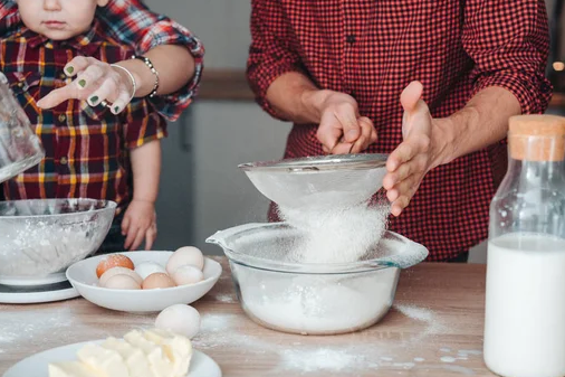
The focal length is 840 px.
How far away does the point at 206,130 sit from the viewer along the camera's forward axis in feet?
12.3

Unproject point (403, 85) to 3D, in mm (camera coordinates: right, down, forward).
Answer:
(247, -210, 1709)

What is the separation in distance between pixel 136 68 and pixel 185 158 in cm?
212

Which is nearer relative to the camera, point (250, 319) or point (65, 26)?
point (250, 319)

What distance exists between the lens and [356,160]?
47.4 inches

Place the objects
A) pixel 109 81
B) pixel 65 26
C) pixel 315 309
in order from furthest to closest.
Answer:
pixel 65 26 > pixel 109 81 > pixel 315 309

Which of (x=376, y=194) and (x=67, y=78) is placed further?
(x=67, y=78)

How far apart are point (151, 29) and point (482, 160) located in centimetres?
77

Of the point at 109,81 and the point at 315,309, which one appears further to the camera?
the point at 109,81

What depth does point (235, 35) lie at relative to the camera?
399cm

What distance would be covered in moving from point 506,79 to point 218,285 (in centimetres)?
64

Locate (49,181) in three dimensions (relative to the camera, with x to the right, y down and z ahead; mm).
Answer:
(-495, -14, 1786)

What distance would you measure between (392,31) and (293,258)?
0.65m

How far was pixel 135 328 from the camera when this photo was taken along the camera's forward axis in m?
1.17

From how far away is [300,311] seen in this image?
1130mm

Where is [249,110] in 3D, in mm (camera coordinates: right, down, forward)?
(-146, -348, 3730)

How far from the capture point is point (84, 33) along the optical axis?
1.80m

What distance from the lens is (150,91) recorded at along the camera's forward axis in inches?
65.8

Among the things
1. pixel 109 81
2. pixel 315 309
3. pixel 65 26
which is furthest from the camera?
pixel 65 26

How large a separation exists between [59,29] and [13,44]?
14 cm

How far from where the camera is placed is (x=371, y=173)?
1.18 metres

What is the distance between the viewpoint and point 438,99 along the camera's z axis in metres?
1.73

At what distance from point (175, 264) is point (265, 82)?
673 millimetres
